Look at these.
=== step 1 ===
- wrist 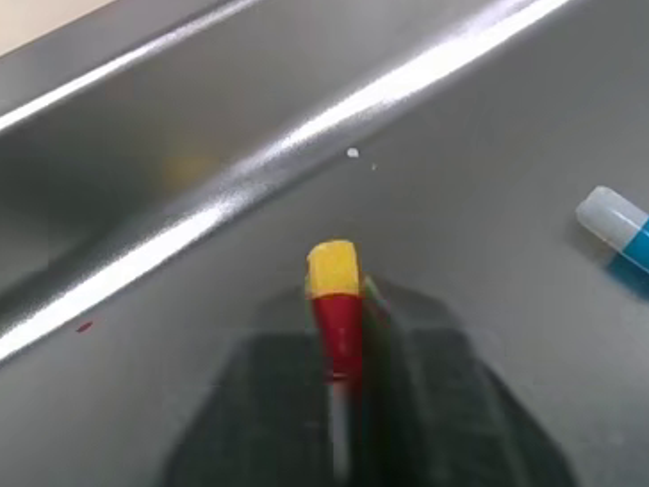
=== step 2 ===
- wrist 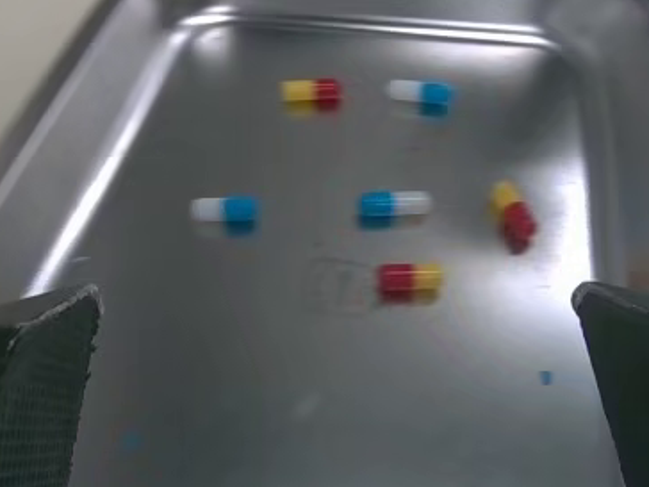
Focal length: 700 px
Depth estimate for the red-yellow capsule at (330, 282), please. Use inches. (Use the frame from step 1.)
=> 4.0
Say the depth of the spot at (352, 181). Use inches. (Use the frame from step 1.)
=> 4.7
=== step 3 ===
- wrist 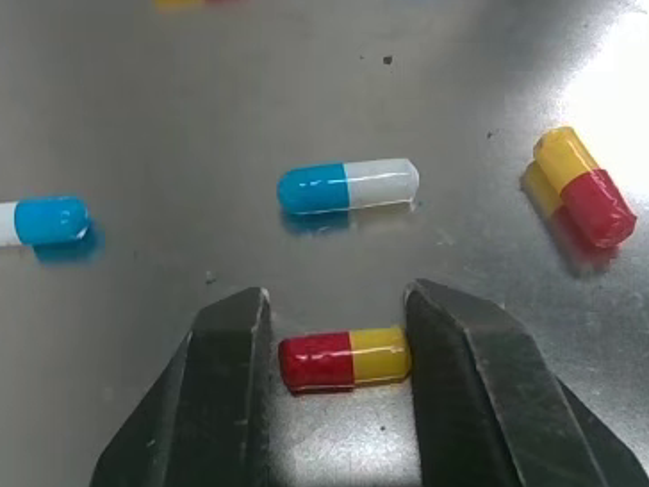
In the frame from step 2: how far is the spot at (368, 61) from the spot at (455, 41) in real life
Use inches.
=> 1.4
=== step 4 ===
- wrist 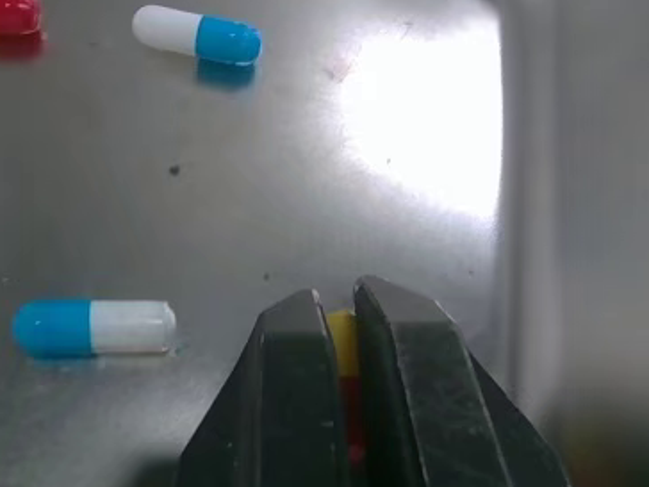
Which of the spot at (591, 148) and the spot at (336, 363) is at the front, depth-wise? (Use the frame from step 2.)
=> spot at (336, 363)
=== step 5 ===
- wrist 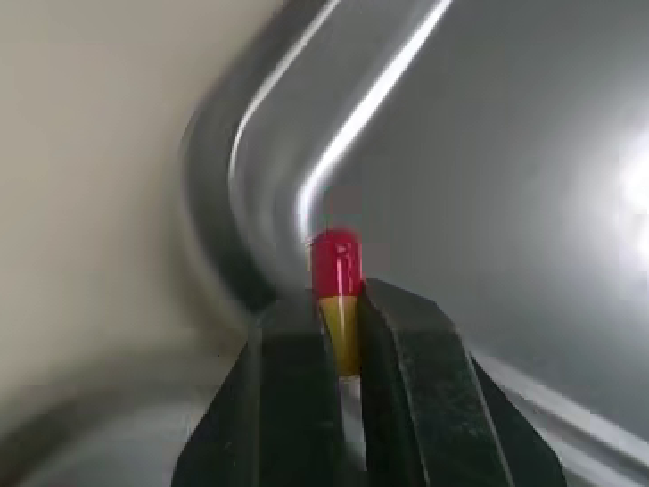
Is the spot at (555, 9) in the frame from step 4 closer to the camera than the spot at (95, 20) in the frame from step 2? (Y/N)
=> Y
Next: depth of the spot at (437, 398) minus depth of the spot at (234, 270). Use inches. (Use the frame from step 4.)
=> -1.4
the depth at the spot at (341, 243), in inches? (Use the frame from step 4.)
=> 4.4
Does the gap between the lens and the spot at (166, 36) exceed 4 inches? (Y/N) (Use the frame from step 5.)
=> Y
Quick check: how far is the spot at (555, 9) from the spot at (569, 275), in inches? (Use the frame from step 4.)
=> 2.1
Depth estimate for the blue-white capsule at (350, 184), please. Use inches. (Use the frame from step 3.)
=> 4.3
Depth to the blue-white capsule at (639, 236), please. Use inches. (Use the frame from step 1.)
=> 4.5
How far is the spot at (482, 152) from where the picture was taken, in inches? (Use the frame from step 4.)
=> 4.9
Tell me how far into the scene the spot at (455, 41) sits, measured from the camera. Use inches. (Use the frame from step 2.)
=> 10.9
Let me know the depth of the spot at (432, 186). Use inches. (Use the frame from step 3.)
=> 4.4
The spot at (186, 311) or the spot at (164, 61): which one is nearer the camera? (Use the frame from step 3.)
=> spot at (186, 311)
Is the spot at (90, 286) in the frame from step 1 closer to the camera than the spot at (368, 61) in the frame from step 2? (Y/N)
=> Y
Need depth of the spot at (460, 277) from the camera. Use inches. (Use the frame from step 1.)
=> 4.4
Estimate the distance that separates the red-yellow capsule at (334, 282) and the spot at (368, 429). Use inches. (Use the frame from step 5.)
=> 0.9
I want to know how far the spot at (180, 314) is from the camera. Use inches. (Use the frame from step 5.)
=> 5.6
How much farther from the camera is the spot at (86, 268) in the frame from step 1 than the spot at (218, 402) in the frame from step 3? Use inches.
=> 1.4
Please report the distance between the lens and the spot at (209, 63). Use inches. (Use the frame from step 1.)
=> 4.3
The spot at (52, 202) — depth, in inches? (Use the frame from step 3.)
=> 4.3
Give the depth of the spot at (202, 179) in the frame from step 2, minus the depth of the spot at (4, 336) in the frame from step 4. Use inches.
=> 5.3
